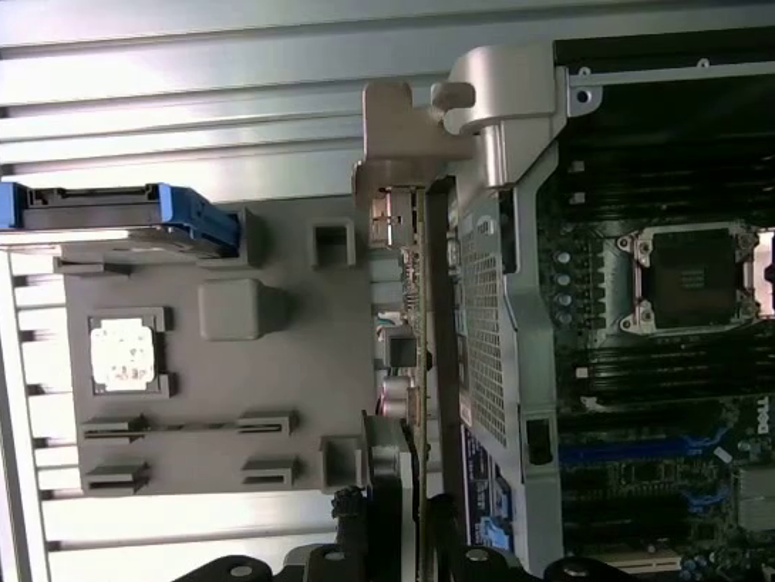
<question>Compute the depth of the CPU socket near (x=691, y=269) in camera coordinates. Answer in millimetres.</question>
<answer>382 mm</answer>
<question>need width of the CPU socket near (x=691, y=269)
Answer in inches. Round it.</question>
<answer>3 in</answer>
